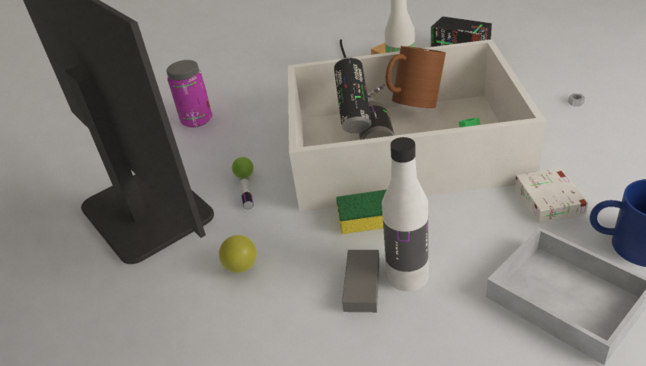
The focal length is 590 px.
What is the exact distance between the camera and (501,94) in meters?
1.085

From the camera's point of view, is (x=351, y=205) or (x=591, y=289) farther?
(x=351, y=205)

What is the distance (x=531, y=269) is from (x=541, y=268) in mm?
14

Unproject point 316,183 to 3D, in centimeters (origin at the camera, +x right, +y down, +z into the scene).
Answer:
(-1.1, 0.1, 95.8)

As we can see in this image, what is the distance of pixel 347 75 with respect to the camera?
3.450 ft

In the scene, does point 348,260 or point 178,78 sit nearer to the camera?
point 348,260

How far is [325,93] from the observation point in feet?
3.886

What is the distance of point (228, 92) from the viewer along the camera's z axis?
134.7cm

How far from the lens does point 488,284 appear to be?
0.788 meters

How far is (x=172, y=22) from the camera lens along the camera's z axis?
67.80 inches

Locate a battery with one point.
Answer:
[246,194]

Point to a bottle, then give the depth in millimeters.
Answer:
[405, 221], 748 millimeters

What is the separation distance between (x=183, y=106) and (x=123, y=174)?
0.302 meters

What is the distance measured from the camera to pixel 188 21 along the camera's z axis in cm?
171.3

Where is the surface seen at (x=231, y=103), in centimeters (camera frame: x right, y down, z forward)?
(-20.3, -17.6, 130.7)

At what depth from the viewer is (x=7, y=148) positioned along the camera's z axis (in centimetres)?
126.3

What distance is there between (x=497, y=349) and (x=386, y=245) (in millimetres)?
192

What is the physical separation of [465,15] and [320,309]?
3.303ft

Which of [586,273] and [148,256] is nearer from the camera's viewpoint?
[586,273]
